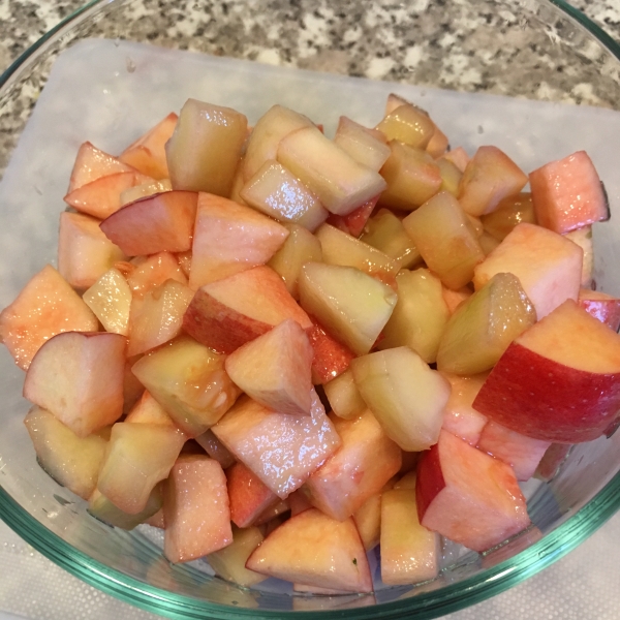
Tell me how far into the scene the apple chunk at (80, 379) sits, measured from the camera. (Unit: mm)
208 mm
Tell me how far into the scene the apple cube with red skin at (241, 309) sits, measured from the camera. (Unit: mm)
201 mm
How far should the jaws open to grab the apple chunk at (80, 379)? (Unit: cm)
2.3 cm
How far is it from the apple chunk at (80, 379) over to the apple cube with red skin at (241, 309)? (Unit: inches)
1.6 in
